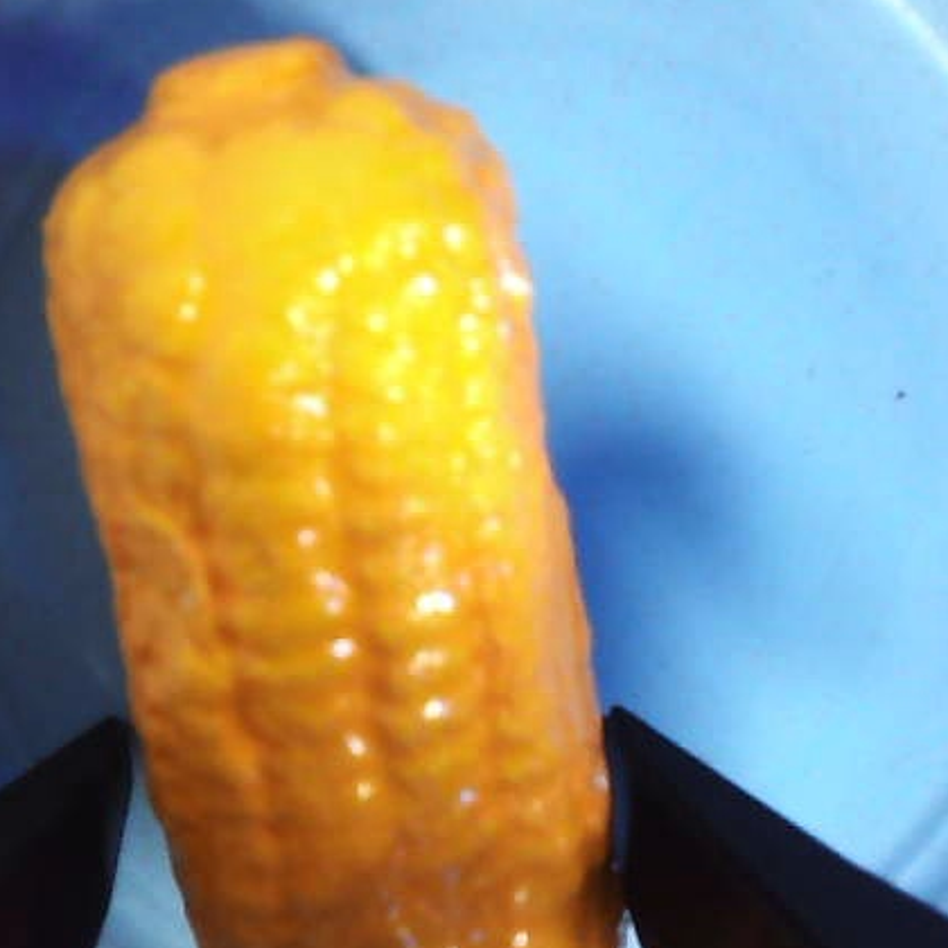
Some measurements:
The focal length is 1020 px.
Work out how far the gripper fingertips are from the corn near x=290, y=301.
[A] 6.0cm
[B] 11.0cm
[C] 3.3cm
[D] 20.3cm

A

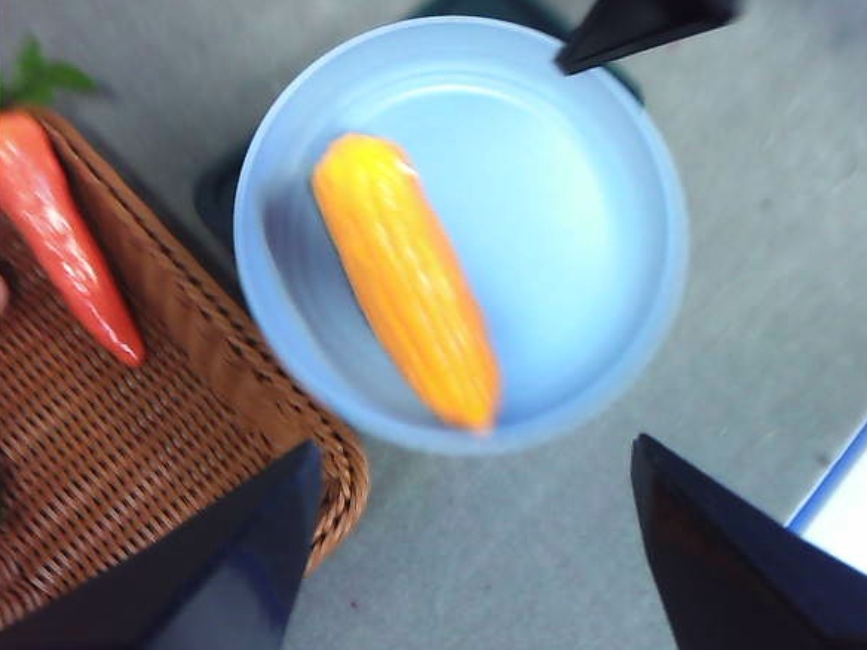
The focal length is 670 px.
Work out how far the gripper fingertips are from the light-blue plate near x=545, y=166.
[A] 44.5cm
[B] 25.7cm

B

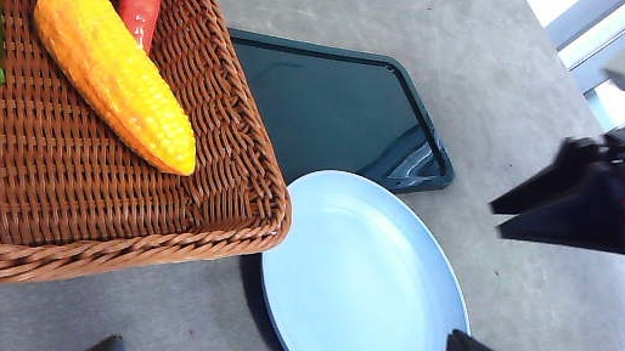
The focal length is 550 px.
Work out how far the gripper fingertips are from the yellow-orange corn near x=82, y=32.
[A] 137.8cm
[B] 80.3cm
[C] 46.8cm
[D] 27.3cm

D

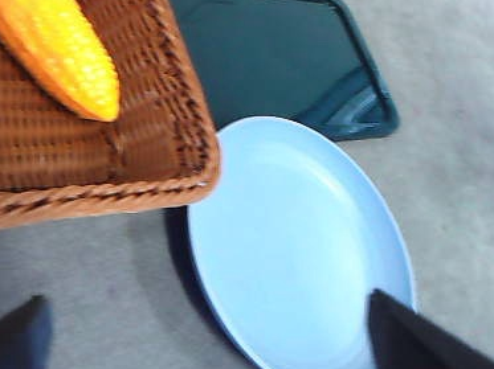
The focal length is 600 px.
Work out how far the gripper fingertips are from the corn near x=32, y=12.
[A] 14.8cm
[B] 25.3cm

B

